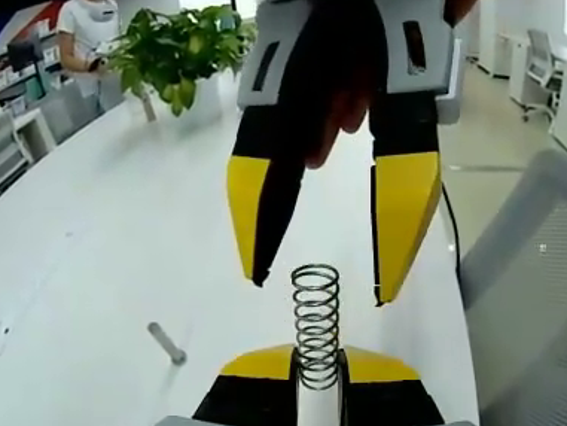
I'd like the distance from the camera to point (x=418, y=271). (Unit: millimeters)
311

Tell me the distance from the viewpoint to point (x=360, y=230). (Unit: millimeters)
380

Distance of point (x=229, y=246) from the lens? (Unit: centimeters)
39.4

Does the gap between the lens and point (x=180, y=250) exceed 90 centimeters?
no

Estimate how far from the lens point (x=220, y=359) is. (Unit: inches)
10.6

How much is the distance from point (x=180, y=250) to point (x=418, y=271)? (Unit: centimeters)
29.3

